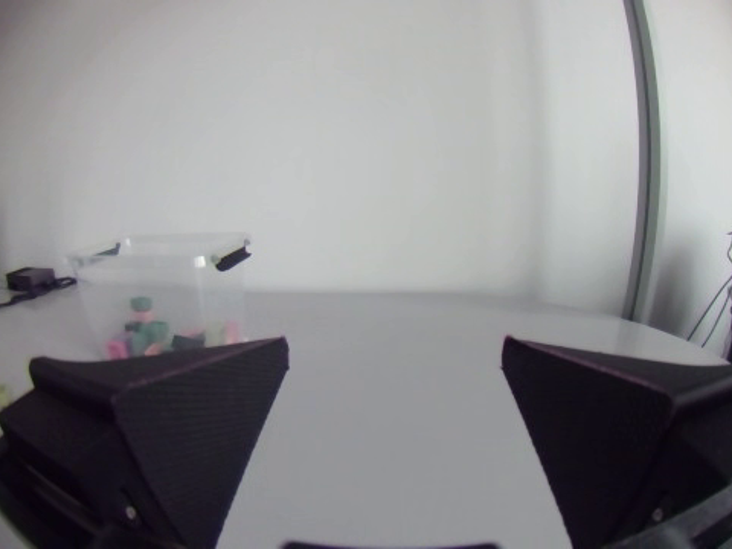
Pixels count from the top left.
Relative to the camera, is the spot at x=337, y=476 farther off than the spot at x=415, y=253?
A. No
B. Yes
A

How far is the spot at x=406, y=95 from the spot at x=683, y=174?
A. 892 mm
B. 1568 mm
A

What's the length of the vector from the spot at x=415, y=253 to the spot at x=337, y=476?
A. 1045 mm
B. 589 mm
B

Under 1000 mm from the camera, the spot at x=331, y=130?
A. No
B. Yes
B

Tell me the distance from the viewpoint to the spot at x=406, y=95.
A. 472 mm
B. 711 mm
B

